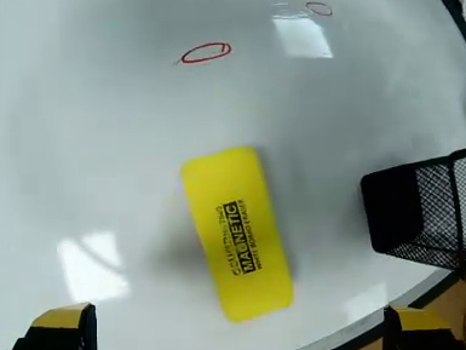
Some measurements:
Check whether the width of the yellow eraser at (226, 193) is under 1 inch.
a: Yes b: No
b

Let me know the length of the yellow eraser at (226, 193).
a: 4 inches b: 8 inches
a

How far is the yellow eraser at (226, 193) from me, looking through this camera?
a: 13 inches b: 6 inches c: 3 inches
b

